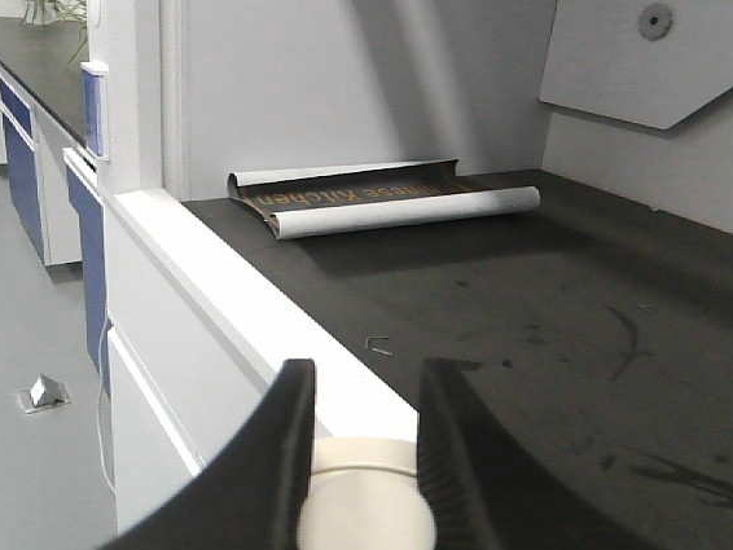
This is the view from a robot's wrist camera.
**Question:** Would the spot at pixel (299, 234) be farther from the viewpoint than the round knob at (369, 518)?
**Answer:** Yes.

**Question:** How far off is the spot at pixel (127, 399) from whoever took this picture? (in centimeters)
**Answer:** 93.1 centimeters.

**Question:** Please tell me the depth of the spot at pixel (117, 346) as seen from the camera. (in centimeters)
**Answer:** 93.3 centimeters.

**Question:** Where along the depth axis is the spot at pixel (720, 174), counting from the camera? (in centimeters)
**Answer:** 95.9 centimeters.

